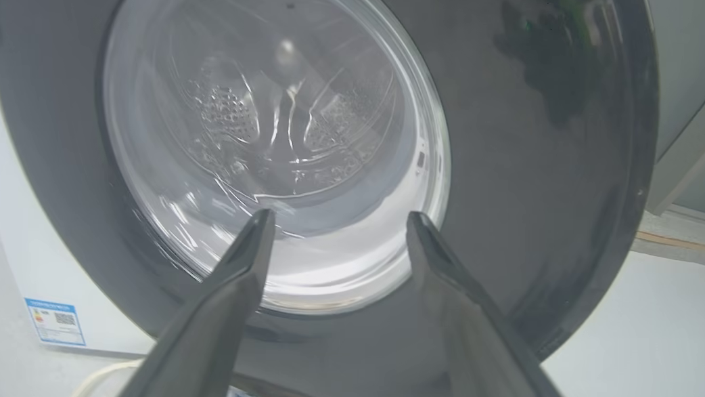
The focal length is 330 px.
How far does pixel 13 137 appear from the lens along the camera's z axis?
0.291 metres

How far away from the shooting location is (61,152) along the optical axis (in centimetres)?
30.9

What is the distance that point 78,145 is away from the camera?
0.310 m

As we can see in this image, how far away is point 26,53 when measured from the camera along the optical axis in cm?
26.0

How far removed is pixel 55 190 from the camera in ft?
1.058

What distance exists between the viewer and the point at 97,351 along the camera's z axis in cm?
50.9

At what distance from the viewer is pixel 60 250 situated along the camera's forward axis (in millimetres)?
406

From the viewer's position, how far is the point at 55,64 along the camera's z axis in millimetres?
272

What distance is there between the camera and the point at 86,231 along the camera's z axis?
336 mm
